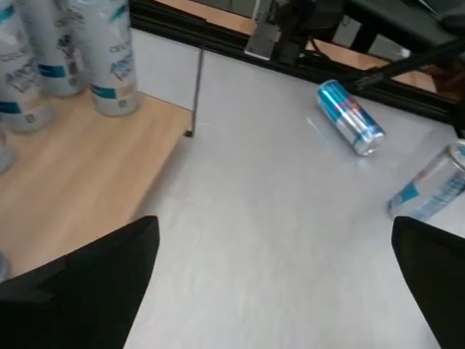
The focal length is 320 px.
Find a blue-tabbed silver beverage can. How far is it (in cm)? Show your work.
Location: (461, 165)
Endpoints: (425, 167), (450, 200)
Size in pixels = √((450 − 425)² + (200 − 167)²) = 41 px
Real size ≈ 5.0 cm
Distance = focal length × real size / size in pixels = 320 × 5.0 / 41 = 39.0 cm
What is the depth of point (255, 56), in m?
0.614
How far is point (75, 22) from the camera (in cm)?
30.9
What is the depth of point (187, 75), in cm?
56.3
